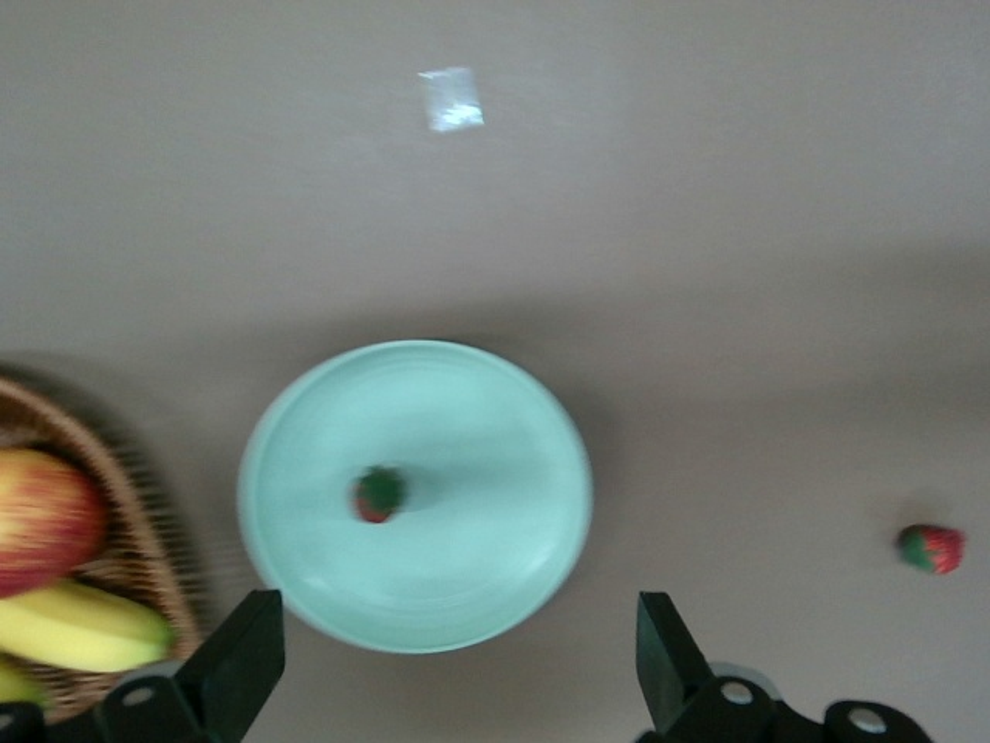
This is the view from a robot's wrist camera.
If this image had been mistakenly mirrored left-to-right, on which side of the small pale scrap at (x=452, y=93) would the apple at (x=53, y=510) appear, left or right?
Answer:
right
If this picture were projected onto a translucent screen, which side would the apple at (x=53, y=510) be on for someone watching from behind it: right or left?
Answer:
right
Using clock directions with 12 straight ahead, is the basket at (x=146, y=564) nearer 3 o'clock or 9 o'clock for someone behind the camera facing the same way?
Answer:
9 o'clock
